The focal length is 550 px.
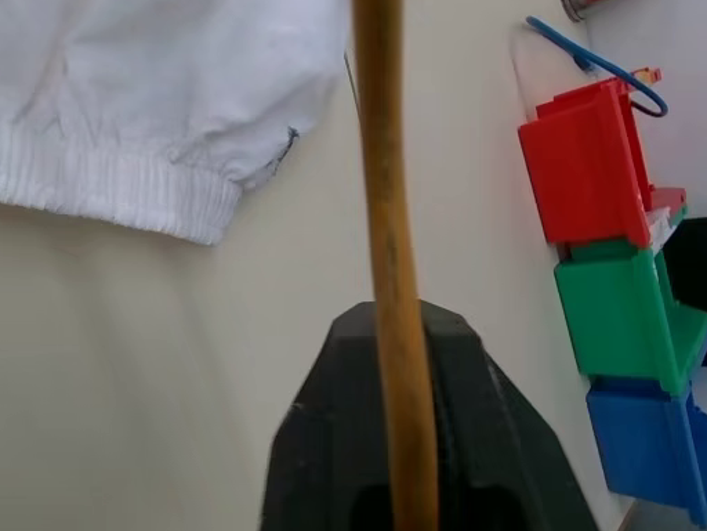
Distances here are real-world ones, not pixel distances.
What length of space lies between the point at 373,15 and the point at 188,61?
15.6 cm

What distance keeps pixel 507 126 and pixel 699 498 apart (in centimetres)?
33.5

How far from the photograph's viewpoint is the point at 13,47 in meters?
0.154

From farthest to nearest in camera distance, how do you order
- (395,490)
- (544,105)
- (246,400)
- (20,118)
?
1. (544,105)
2. (246,400)
3. (20,118)
4. (395,490)

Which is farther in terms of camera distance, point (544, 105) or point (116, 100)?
point (544, 105)

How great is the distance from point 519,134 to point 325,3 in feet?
0.880

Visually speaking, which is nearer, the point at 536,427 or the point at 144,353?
the point at 536,427

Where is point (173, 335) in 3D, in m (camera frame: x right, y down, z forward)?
(-0.068, 0.026, 0.204)

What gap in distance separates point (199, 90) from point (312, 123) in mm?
55

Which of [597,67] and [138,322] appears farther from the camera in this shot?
[597,67]

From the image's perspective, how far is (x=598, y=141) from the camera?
1.308 ft

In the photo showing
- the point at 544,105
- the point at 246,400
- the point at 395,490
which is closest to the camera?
the point at 395,490

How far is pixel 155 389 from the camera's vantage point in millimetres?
197

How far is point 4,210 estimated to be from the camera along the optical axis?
0.541 ft

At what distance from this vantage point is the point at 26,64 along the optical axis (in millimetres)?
157

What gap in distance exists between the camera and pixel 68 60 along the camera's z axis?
166 millimetres

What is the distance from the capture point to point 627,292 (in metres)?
0.427

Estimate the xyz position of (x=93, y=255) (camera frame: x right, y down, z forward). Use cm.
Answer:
(-8.9, -0.4, 18.4)

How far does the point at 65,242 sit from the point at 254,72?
0.088 m

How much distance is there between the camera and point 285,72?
0.202 meters

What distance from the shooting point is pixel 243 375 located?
0.225 meters

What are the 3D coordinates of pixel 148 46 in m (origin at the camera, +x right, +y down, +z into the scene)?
(-0.069, -0.074, 0.182)

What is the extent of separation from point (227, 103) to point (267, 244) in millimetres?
70
